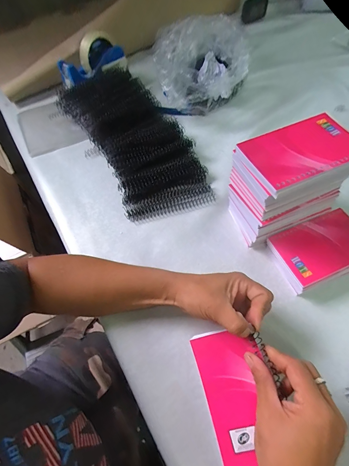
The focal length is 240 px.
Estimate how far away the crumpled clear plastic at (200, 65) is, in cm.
54.0
